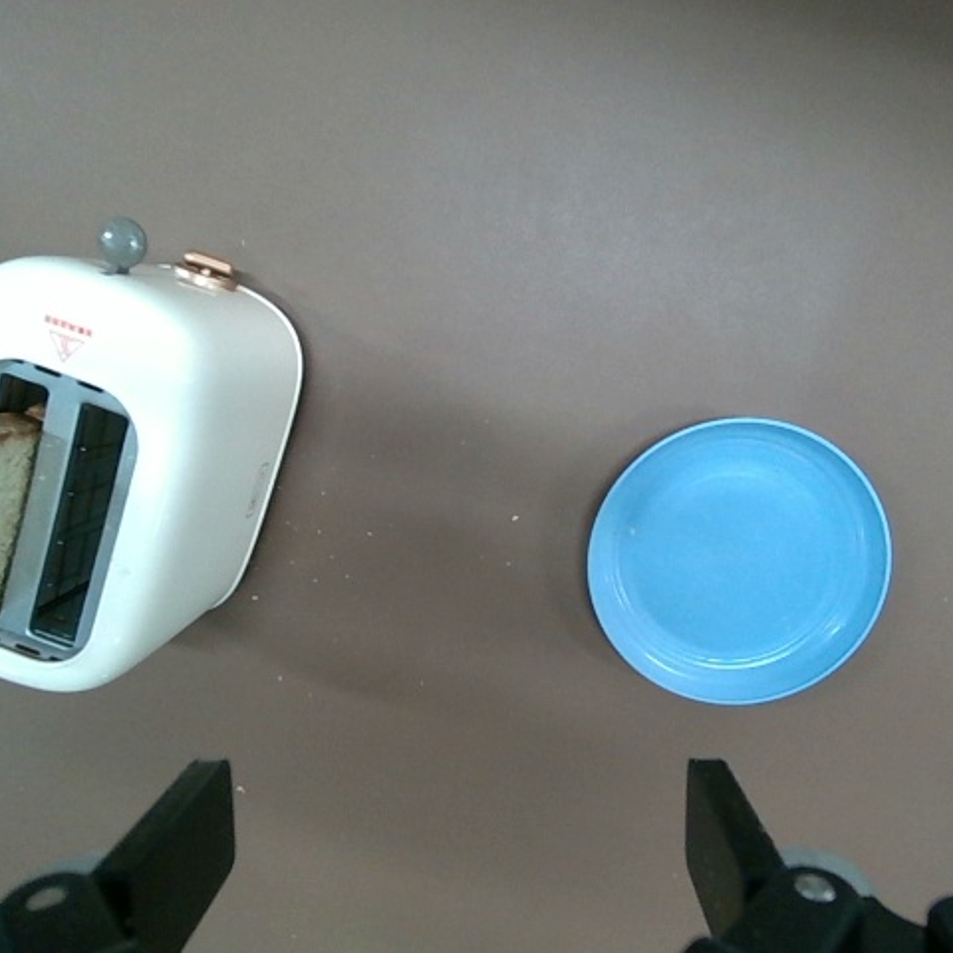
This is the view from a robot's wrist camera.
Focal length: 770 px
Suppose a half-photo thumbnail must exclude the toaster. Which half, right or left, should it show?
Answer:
right
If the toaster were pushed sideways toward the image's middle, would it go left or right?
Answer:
right
